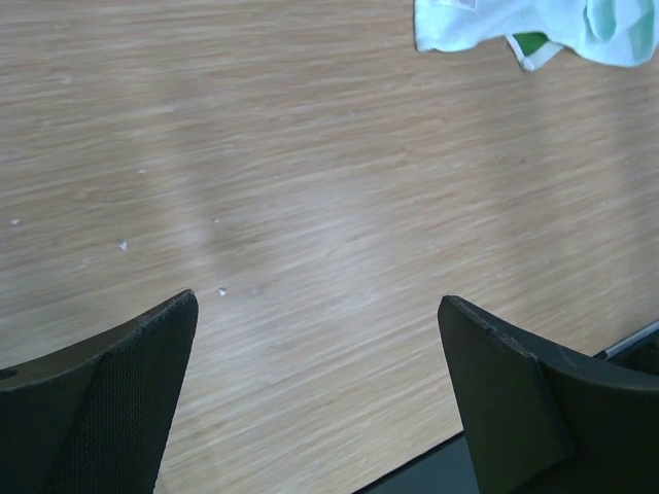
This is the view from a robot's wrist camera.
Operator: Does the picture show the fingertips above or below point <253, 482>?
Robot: Above.
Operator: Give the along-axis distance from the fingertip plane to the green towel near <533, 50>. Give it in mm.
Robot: 326
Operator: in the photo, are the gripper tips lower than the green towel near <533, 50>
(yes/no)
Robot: Yes.
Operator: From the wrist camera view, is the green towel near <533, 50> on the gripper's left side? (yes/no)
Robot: No.
